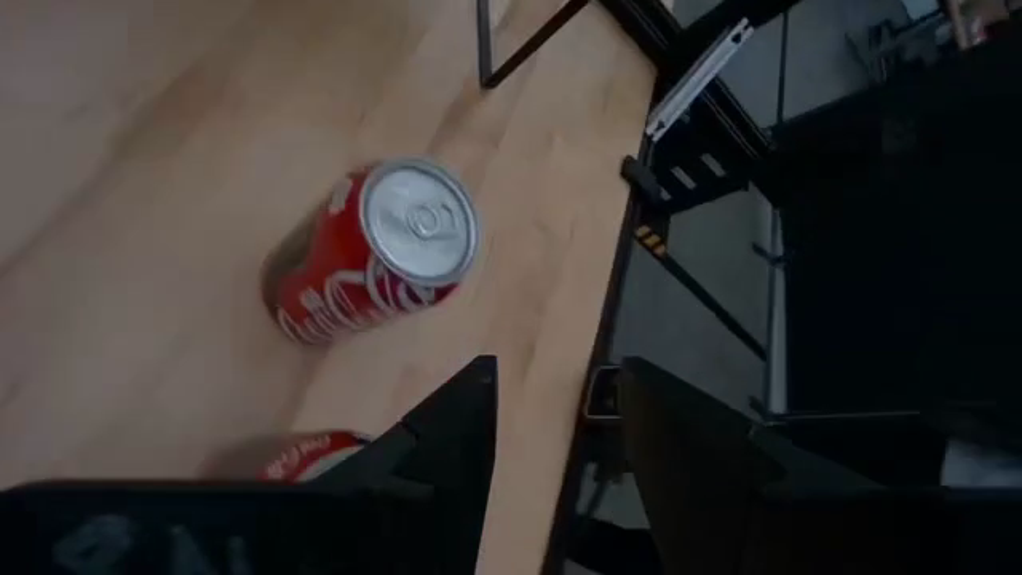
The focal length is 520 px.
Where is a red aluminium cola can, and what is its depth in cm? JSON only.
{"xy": [374, 257], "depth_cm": 19.3}
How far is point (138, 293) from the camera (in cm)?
24.3
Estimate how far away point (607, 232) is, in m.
0.486
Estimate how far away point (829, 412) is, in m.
2.123
